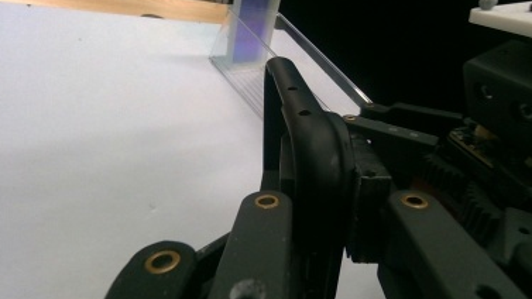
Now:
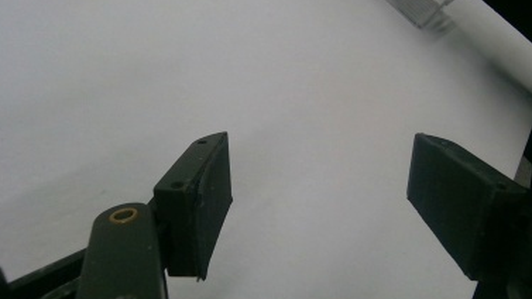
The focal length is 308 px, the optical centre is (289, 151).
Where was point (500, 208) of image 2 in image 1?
on the gripper
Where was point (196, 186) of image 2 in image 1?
on the gripper
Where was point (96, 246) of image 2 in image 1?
on the gripper
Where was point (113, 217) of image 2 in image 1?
on the gripper
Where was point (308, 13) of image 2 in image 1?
[203, 198]
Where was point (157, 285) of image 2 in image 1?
on the gripper
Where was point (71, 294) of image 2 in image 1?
on the gripper
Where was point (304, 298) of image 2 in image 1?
out of view
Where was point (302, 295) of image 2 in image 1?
out of view
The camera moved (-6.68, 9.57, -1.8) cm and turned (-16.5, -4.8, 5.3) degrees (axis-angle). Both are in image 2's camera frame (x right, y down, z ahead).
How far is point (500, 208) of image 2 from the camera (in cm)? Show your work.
Same point in image 1: it moves with the camera, so can't triangulate
Depth by eye ~ 7.2 cm
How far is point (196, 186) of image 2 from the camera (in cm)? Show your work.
Same point in image 1: it moves with the camera, so can't triangulate
Depth by eye ~ 7.4 cm
